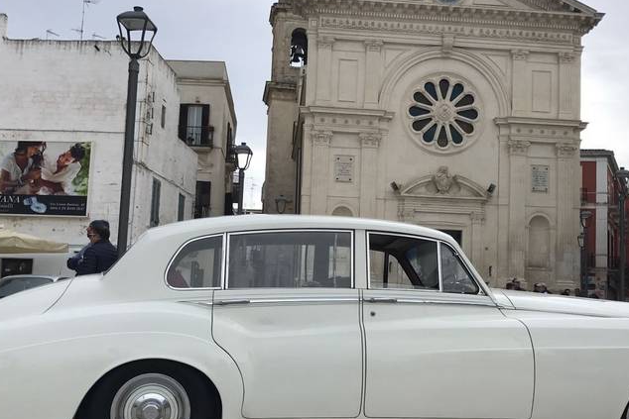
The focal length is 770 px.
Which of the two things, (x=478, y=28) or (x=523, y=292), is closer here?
(x=523, y=292)

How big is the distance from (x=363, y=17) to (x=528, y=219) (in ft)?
37.2

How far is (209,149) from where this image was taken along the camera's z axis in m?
40.8

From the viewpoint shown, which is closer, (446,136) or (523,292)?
(523,292)

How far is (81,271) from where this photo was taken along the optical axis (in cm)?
737

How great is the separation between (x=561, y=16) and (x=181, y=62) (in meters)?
19.8

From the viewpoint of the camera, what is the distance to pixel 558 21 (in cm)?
3391

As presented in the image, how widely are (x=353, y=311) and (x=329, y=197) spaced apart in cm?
2820

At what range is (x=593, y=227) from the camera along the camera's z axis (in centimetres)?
5745

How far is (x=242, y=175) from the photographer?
16.2 meters

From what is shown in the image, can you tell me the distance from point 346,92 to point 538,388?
2979cm

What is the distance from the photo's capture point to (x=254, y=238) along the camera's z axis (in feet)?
15.7

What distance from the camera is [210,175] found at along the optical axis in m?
40.9

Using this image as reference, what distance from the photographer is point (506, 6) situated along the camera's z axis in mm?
33893

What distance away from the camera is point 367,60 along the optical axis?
33.7 m

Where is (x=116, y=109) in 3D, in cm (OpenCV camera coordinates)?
(-699, -353, 2772)

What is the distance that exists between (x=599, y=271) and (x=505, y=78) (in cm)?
2770

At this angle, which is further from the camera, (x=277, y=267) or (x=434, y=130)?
(x=434, y=130)

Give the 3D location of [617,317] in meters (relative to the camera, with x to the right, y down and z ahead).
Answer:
(1.91, 0.68, 4.77)

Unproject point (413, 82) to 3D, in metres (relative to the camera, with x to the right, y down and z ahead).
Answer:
(4.35, -5.58, 34.08)

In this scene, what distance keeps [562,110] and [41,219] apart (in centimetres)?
2186
